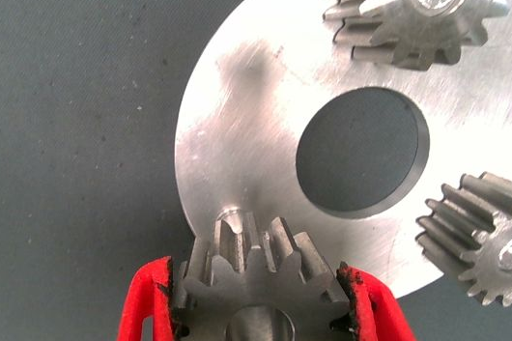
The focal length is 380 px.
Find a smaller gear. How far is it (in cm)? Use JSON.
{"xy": [258, 299], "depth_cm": 8.2}
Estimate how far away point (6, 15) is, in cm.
12.0
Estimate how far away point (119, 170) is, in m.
0.142
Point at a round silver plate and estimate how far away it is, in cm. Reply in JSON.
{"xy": [270, 68], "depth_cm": 12.6}
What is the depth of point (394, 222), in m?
0.151
